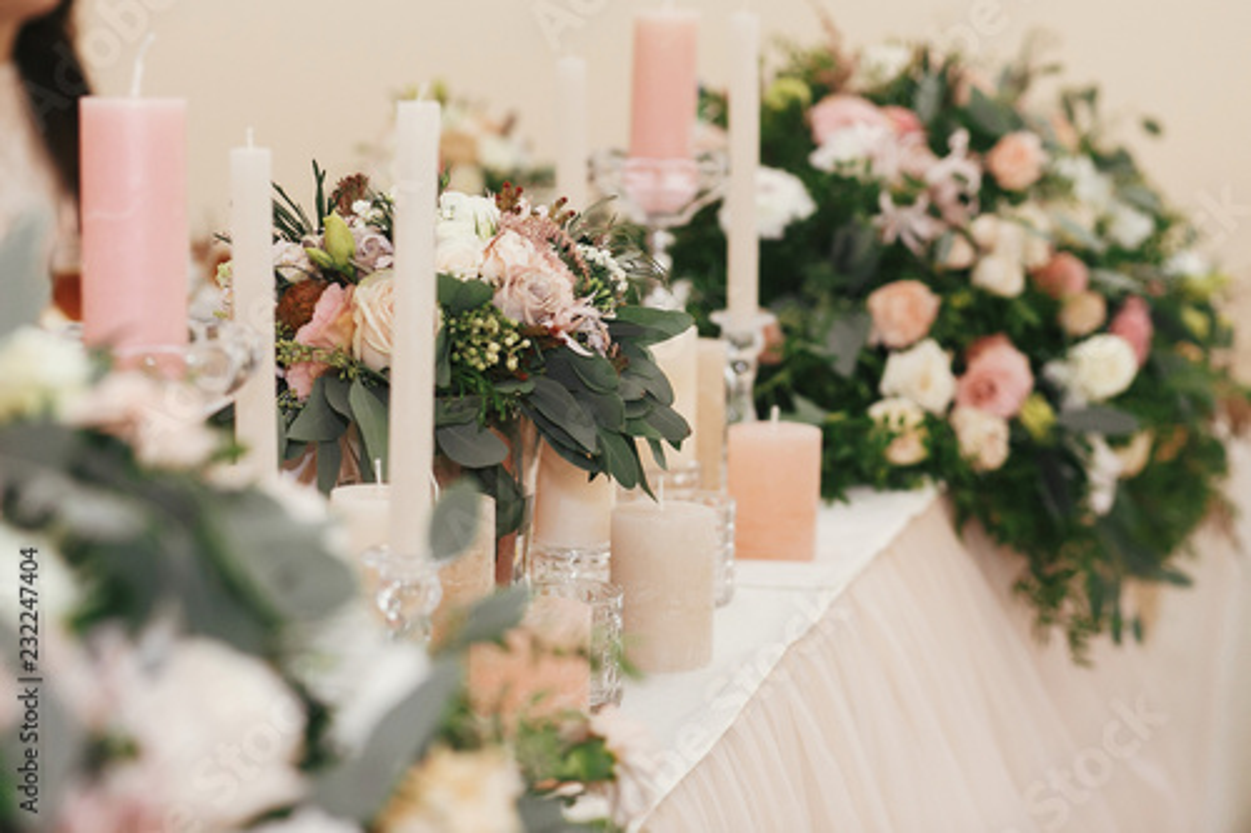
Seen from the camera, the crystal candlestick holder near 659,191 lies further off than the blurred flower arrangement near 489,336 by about 0.56 meters.
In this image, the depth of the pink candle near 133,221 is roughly 1.23 meters.
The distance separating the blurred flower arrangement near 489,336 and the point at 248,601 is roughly 0.60 meters.
